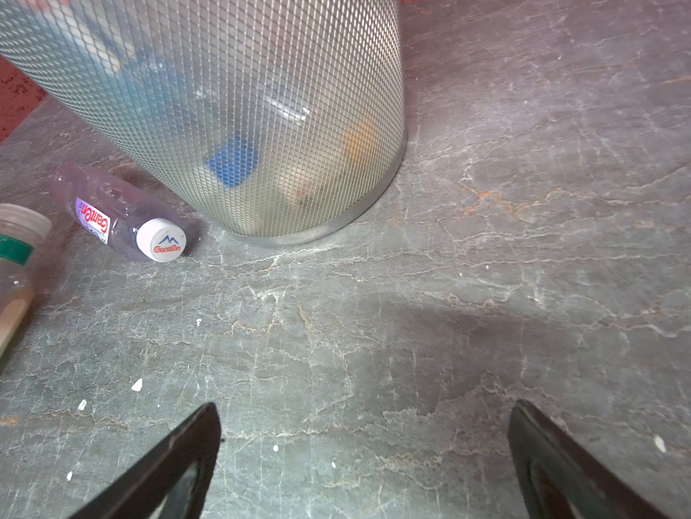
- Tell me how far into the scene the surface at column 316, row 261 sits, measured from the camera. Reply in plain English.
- Maybe 9.5in.
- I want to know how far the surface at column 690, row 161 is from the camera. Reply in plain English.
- About 7.5in from the camera.
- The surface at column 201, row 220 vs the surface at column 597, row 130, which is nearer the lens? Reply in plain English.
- That would be the surface at column 597, row 130.
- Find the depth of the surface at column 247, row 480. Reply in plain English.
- I'd say 7.3in.
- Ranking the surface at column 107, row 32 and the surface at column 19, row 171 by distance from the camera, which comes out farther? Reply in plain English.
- The surface at column 19, row 171 is farther.
